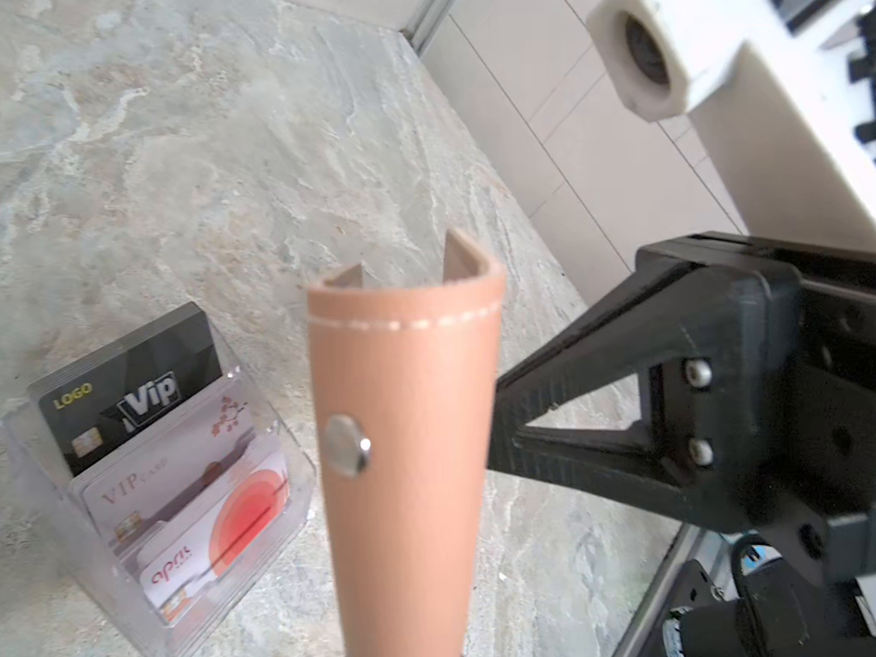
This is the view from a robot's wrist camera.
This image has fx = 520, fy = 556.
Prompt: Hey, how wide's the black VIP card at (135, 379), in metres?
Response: About 0.038 metres.

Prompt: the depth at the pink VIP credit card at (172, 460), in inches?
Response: Roughly 9.4 inches from the viewpoint.

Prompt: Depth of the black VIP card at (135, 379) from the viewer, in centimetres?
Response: It's 23.1 centimetres away.

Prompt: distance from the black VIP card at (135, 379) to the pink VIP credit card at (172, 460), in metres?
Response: The distance is about 0.038 metres.

